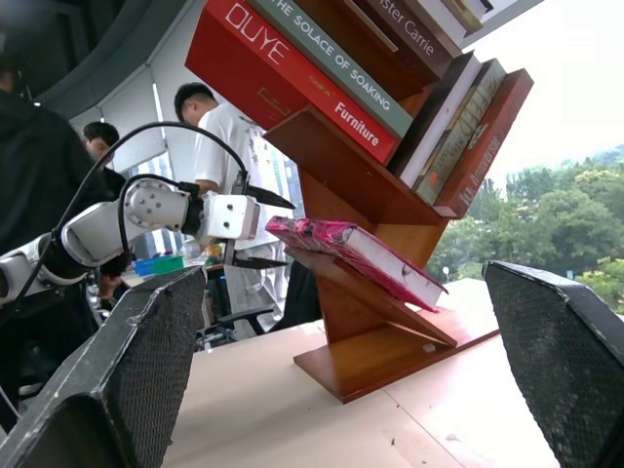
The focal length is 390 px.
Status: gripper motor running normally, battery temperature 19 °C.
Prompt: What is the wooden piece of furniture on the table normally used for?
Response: It is used for storing and displaying books.

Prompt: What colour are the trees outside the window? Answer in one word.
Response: Green

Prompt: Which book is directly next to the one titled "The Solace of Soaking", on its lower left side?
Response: The thick book with "Furniture" on its spine is next to it.

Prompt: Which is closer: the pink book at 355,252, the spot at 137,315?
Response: the spot at 137,315

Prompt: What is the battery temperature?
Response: 19 °C

